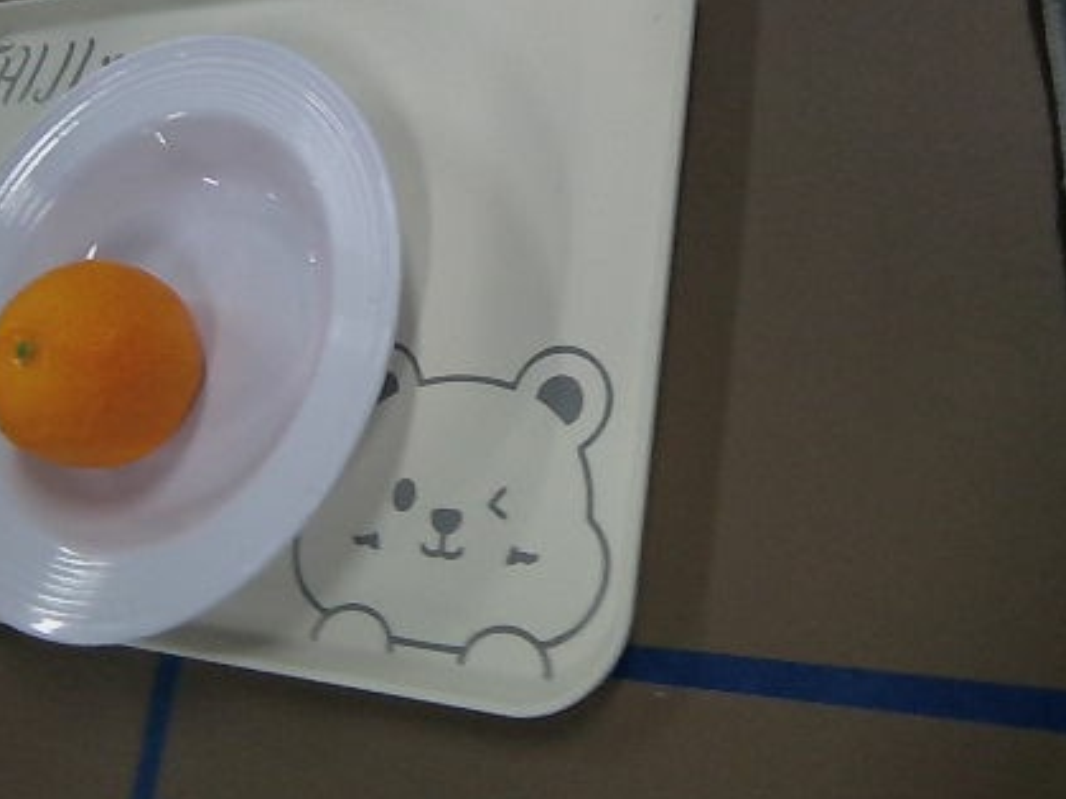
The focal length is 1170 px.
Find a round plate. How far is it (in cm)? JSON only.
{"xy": [209, 164], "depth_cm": 46.7}
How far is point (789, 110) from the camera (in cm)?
37.3
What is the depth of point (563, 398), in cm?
37.3
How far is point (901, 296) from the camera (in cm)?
34.1
